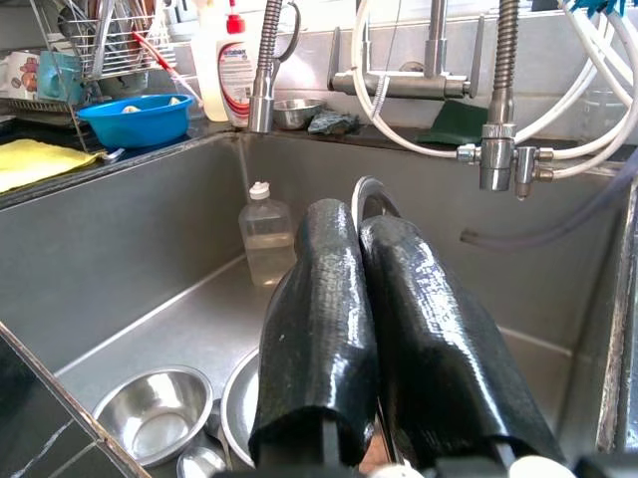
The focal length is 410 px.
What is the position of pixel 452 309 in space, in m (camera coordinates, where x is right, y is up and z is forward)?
(0.020, -0.012, 0.059)

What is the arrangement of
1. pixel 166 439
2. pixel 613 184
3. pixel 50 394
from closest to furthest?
pixel 50 394 < pixel 613 184 < pixel 166 439

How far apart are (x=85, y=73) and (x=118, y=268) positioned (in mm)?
346

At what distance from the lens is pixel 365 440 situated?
6.3 centimetres

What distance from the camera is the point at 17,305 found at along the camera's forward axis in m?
0.454

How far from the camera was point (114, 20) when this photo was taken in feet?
2.100

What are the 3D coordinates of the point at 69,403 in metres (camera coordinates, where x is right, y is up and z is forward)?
(-0.107, -0.075, 0.170)

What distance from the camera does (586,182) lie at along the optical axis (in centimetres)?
36.2

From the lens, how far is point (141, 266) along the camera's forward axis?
0.560 meters

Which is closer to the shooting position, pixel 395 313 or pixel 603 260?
pixel 395 313

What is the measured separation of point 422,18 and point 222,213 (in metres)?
0.399

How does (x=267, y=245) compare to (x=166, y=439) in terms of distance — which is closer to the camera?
(x=166, y=439)

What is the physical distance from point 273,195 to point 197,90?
10.09 inches

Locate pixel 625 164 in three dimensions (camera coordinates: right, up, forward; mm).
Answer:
(263, 55, 338)

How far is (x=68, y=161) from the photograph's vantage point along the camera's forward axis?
1.719 feet

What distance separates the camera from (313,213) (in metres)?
0.086

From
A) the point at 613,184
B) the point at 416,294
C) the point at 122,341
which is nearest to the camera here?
the point at 416,294

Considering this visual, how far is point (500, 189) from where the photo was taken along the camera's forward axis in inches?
12.11

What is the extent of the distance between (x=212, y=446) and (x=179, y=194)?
34.9cm

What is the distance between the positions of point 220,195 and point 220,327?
0.211m

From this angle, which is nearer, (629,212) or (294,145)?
(629,212)

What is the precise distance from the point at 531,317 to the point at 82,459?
1.481 feet

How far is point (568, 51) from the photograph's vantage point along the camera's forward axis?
37.8cm
